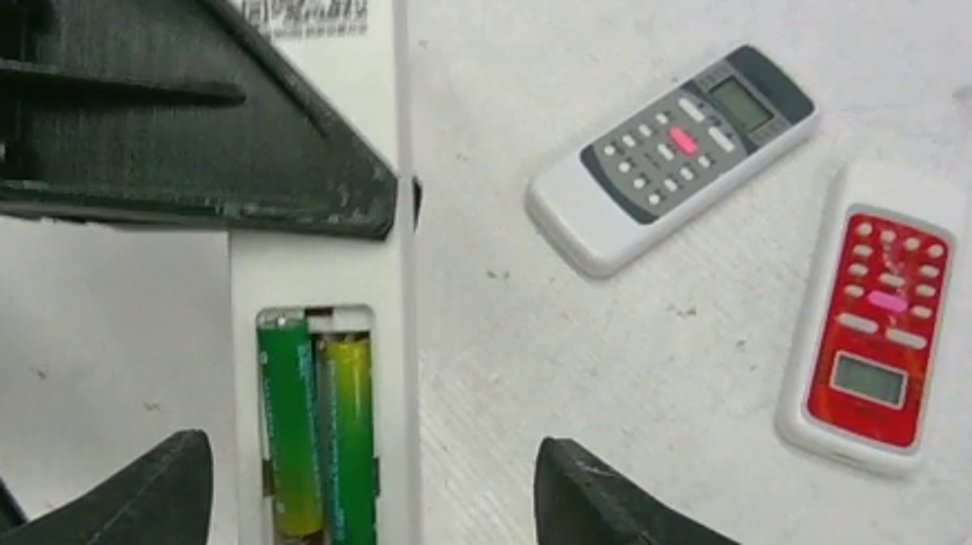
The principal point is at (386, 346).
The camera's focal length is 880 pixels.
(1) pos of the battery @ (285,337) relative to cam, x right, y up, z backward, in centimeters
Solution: (-1.9, 0.2, -16.9)
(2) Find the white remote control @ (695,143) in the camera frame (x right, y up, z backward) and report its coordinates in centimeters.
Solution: (13.3, 8.7, -37.7)
